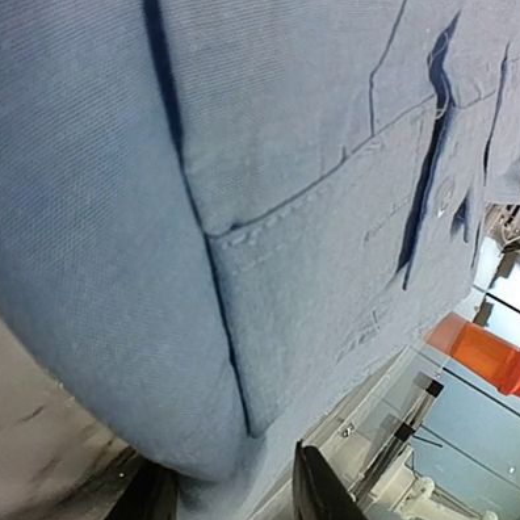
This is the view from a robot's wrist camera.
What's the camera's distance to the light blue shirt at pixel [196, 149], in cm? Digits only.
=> 5
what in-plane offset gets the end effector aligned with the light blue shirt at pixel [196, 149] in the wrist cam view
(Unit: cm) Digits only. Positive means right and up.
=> -1, 7
